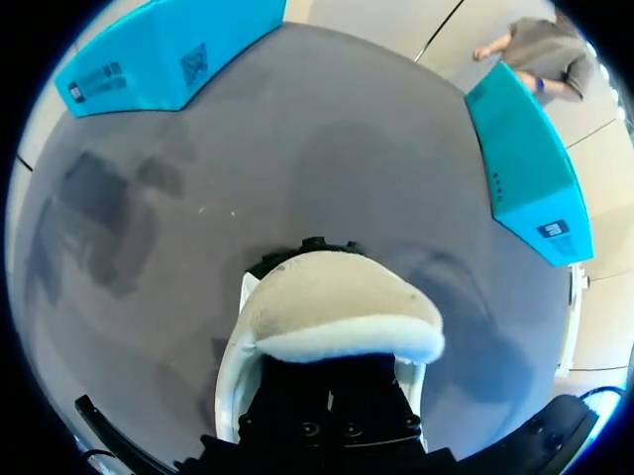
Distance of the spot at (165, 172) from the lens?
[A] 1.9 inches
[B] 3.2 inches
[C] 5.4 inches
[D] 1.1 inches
[C]
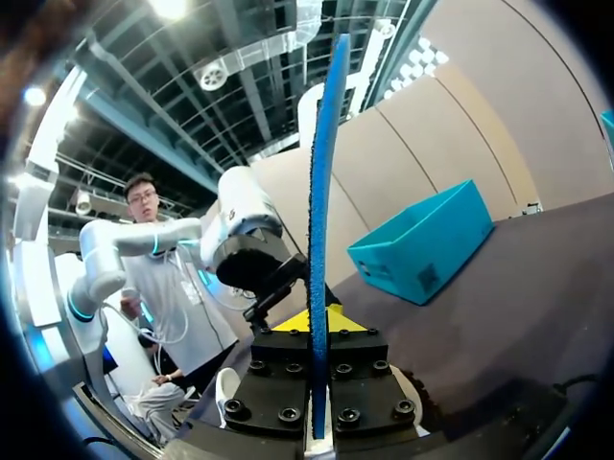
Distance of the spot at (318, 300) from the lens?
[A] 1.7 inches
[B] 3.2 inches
[B]
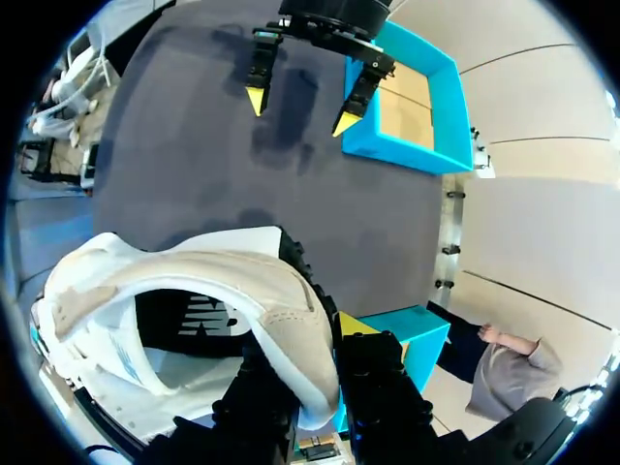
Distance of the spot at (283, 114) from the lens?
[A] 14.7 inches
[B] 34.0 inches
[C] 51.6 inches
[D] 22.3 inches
[A]
